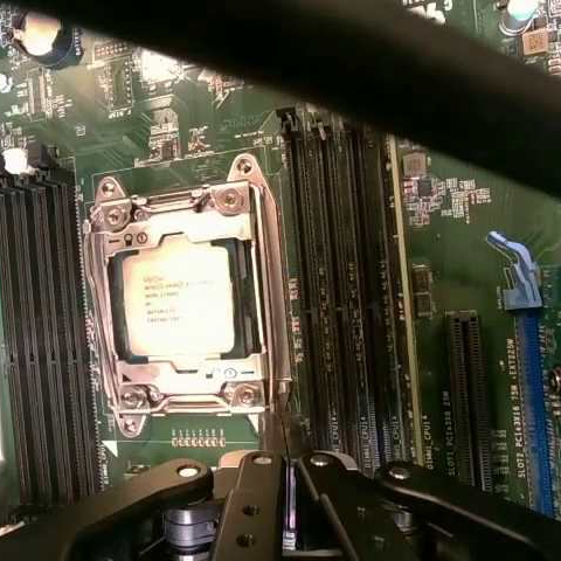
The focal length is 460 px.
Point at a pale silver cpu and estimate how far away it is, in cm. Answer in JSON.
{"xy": [186, 274], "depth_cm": 16.5}
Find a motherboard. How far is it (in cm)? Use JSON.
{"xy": [406, 353], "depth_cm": 15.4}
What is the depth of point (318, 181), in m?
0.157
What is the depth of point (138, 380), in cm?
17.3
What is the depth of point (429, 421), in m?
0.153
